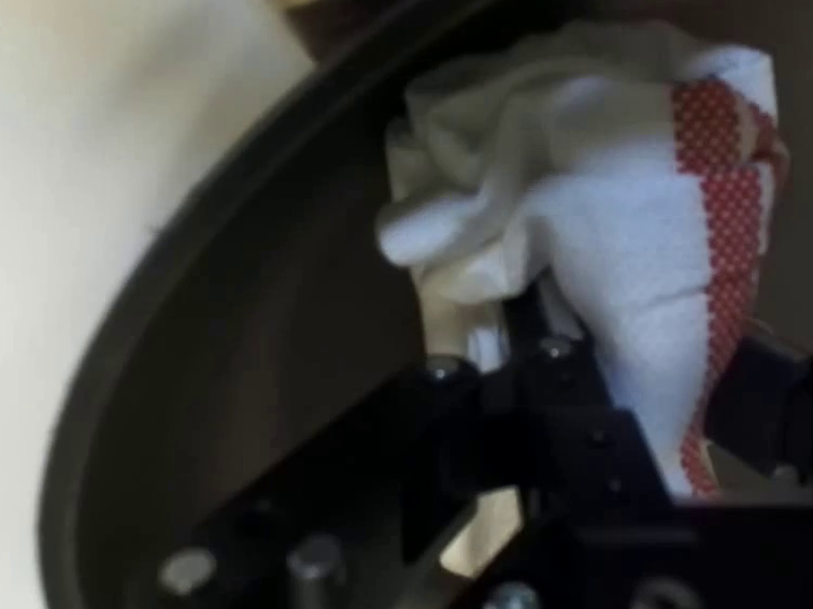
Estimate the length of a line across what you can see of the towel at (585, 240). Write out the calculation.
Real span ≈ 6.7 cm
Edges: (394, 198), (757, 278)
Span in pixels = √((757 − 394)² + (278 − 198)²) = 372 px
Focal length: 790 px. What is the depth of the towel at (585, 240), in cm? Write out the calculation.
Distance from the camera = focal length × real span / span in pixels = 790 × 6.7 / 372 = 14.2 cm
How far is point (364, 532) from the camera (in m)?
0.095
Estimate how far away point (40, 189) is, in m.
0.168
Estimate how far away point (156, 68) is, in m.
0.158
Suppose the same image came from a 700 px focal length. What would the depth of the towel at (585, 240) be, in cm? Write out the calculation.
Distance from the camera = focal length × real span / span in pixels = 700 × 6.7 / 372 = 12.6 cm
